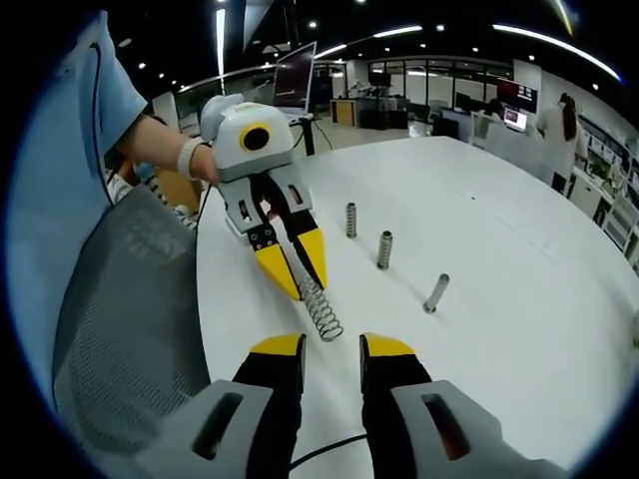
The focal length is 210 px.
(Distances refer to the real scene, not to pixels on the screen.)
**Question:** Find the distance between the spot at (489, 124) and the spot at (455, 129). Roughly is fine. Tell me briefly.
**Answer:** Approximately 3496 mm.

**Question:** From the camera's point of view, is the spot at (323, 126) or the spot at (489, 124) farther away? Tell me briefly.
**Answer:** The spot at (323, 126) is further.

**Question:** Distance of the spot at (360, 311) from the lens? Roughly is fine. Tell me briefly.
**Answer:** The depth is 235 mm.

